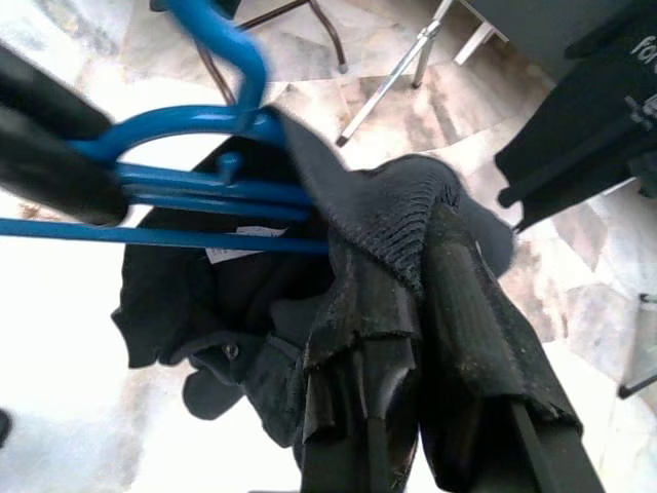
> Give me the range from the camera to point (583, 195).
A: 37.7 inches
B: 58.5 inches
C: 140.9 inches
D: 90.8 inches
A: 37.7 inches
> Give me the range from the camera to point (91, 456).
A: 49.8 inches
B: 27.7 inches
B: 27.7 inches
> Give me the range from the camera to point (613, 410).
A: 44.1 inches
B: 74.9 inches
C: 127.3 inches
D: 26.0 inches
A: 44.1 inches
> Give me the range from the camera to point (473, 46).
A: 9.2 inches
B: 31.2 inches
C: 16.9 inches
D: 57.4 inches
D: 57.4 inches
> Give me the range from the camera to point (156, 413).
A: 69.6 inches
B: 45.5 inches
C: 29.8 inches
C: 29.8 inches
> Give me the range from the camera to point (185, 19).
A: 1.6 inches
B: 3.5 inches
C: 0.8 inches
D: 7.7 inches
B: 3.5 inches
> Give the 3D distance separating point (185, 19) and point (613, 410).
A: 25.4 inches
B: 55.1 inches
B: 55.1 inches
